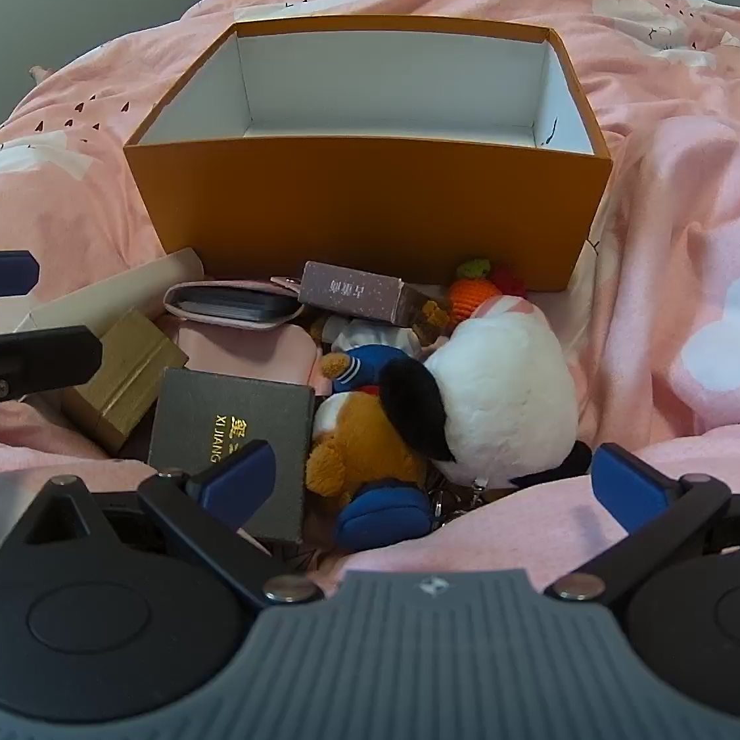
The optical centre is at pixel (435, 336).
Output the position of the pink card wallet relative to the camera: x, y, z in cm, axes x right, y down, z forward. (-10.9, -1.2, 25.2)
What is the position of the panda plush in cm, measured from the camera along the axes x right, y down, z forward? (3.0, 2.7, 21.2)
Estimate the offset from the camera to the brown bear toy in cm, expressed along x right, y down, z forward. (-3.1, 5.1, 21.5)
